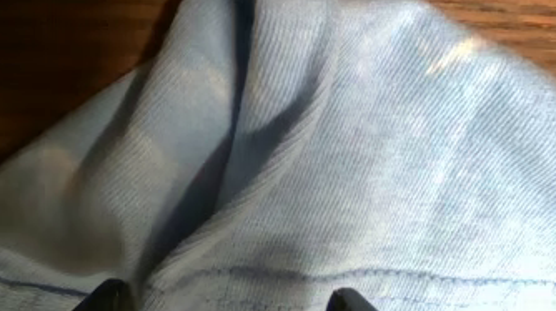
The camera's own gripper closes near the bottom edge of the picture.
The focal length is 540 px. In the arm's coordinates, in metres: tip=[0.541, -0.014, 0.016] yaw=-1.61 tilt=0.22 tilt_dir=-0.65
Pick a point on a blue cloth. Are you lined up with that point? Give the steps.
Blue cloth: pixel (337, 148)
Going straight down, the gripper lands at: (218, 263)
Gap right in the image ≈ 0.023 m
Gap up in the image ≈ 0.024 m
Image right, in the arm's axes = (cos(yaw), sin(yaw)) = (cos(-1.61), sin(-1.61)) = (-0.039, -0.999)
Image up, in the arm's axes = (-sin(yaw), cos(yaw)) = (0.999, -0.039)
Move = gap right · image right + gap up · image up = 0.023 · (-0.039, -0.999) + 0.024 · (0.999, -0.039) = (0.023, -0.024) m
Goal = tip + move = (0.541, -0.014) + (0.023, -0.024) = (0.564, -0.038) m
Distance to move = √(0.023² + (-0.024)²) = 0.033 m
Lined up (within 0.02 m)? 0.033 ≥ 0.02, so no
